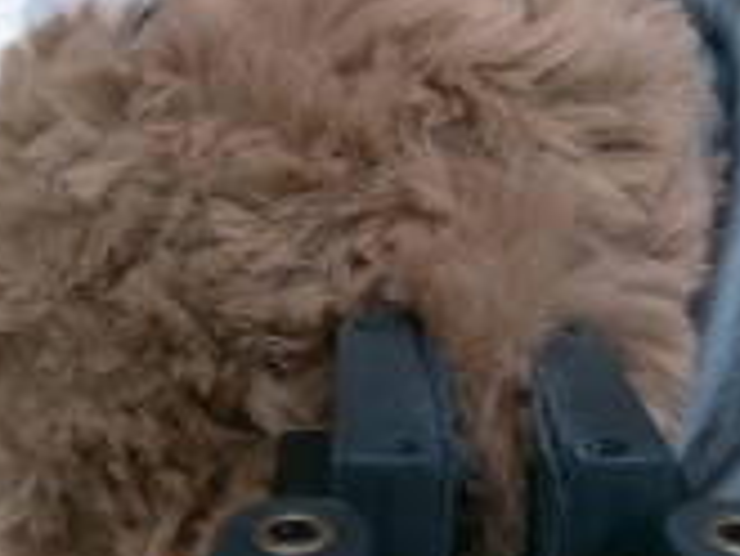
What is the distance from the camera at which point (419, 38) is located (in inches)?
4.15

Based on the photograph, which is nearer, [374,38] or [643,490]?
[643,490]

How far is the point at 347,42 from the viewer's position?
105 millimetres

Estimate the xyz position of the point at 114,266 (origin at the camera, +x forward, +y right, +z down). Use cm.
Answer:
(10.5, -2.7, -0.1)

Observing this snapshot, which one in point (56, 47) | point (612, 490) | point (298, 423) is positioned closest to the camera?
point (612, 490)

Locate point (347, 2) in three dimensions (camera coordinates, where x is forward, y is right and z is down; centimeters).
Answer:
(10.9, -0.2, -3.0)

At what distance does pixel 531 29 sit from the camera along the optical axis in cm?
10.9

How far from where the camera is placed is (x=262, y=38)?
10.8 centimetres

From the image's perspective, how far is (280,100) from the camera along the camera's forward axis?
4.07 inches

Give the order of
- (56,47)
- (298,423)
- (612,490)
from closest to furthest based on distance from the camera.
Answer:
1. (612,490)
2. (298,423)
3. (56,47)

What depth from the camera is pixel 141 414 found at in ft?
0.34

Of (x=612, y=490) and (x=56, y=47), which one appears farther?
(x=56, y=47)

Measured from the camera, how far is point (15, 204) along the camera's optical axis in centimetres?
11.3

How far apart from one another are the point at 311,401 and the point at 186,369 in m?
0.01

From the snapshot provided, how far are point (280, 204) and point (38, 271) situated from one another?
0.098ft

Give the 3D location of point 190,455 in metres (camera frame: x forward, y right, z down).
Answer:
(0.104, -0.019, 0.019)

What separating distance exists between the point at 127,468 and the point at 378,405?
3.5 cm

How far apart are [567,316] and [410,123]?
0.084 feet

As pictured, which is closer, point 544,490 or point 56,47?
point 544,490

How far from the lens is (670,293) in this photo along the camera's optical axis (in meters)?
0.11

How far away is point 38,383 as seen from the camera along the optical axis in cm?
11.0

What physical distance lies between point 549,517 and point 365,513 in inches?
0.62

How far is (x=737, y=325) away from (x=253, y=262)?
3.41 inches
